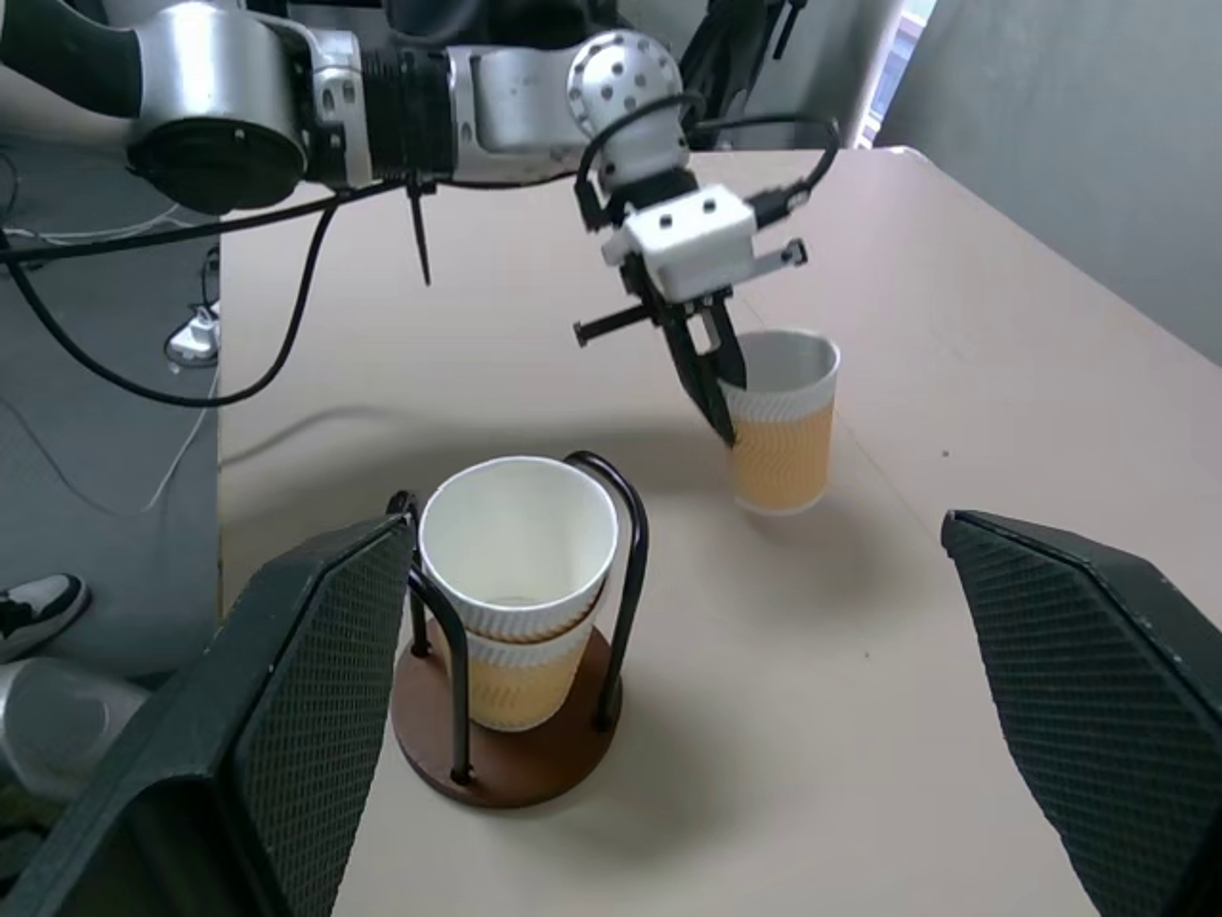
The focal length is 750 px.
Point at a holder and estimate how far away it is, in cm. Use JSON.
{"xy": [520, 768], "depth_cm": 31.8}
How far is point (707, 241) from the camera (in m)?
0.33
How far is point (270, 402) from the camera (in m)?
0.47
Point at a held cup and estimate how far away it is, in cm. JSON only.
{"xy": [781, 419], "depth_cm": 38.0}
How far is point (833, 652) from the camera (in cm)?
38.9
